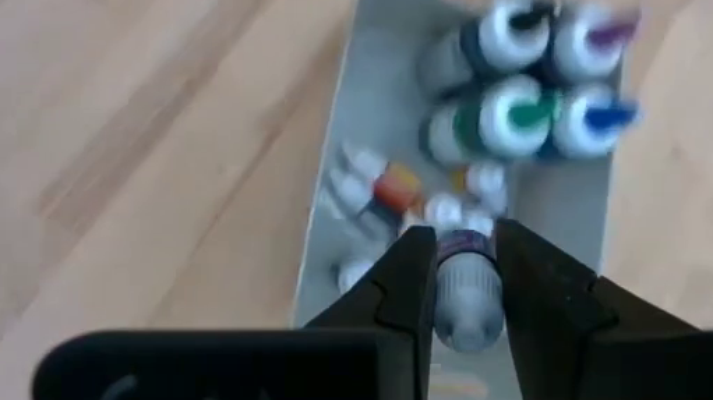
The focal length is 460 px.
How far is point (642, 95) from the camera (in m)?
0.333
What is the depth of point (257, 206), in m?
0.243
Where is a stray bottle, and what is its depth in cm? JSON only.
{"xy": [500, 41], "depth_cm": 18.9}
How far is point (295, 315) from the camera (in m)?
0.232
